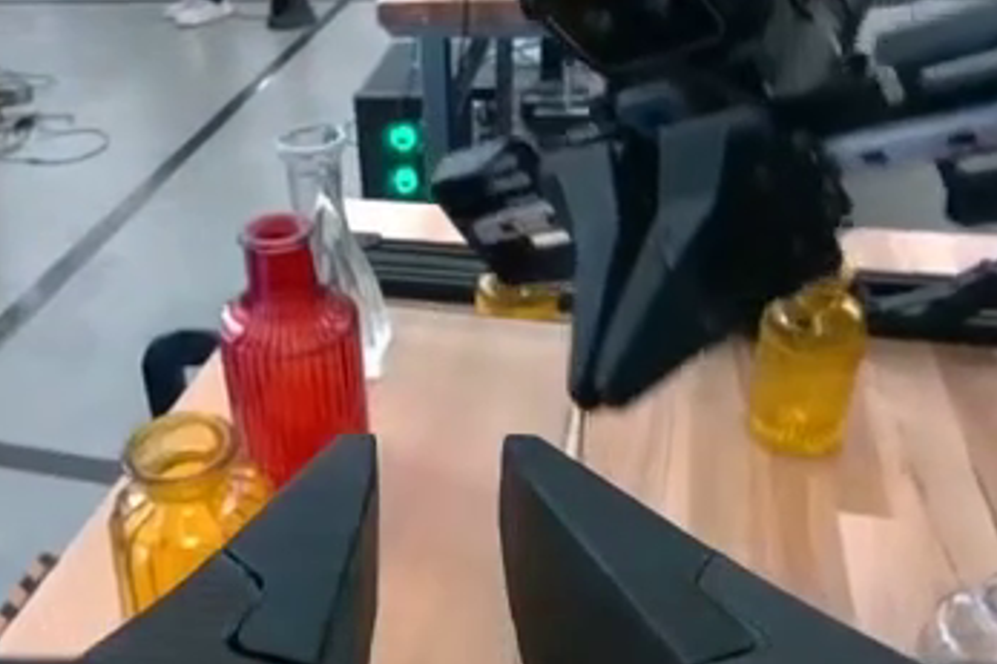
To get rid of the red vase at (291, 320) with a single half-width crop, which side should I cut away, left or right?
Answer:
left
After a horizontal flip of this photo, the gripper would be on which side of the red vase at (291, 320): right or left?
Answer:
left
Does moving the amber vase at (196, 492) to the image centre require increasing its x-coordinate?
Answer:
yes
